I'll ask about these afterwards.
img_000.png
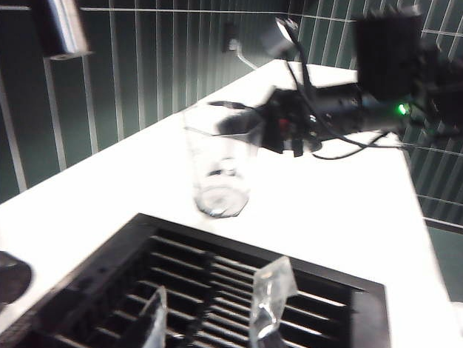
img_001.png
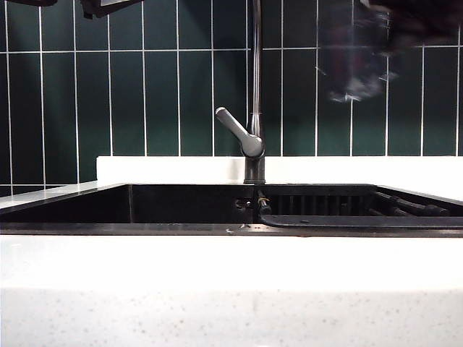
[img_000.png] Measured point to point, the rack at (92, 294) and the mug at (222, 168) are 23.7 cm apart.
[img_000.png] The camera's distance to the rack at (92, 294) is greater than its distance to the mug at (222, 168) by 9.9 cm.
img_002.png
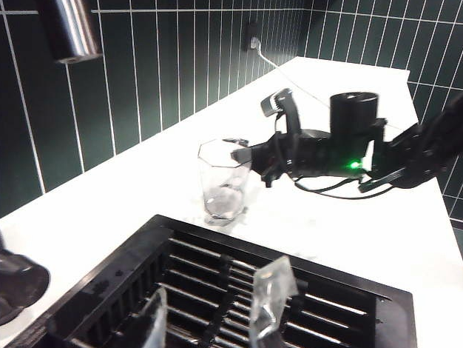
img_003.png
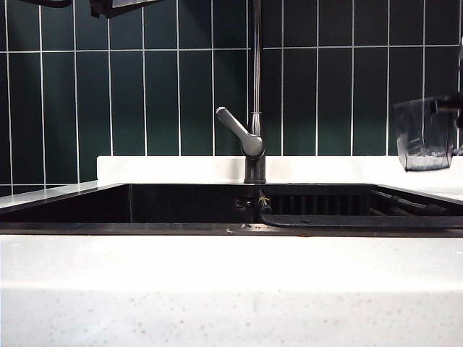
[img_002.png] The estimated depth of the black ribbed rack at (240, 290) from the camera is 49.6 cm.
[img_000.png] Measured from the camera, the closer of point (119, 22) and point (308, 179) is point (119, 22).
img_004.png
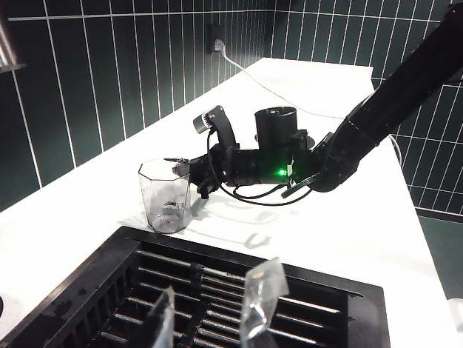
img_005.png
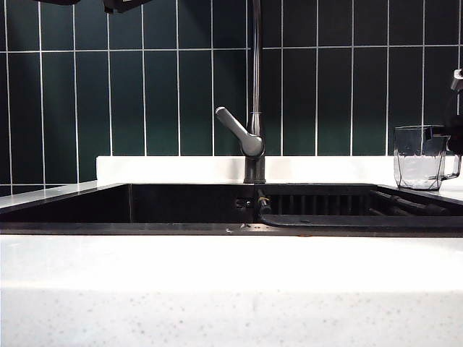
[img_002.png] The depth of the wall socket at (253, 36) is 107.2 cm.
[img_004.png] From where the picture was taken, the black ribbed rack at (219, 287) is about 47.6 cm away.
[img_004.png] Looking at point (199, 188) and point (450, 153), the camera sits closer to point (199, 188).
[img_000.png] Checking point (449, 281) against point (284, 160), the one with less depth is point (284, 160).
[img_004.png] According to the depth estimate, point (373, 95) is 41.2 cm from the camera.
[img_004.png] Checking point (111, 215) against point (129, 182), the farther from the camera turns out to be point (129, 182).
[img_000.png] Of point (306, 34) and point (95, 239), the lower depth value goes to point (95, 239).
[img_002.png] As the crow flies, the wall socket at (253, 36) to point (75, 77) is 71.4 cm.
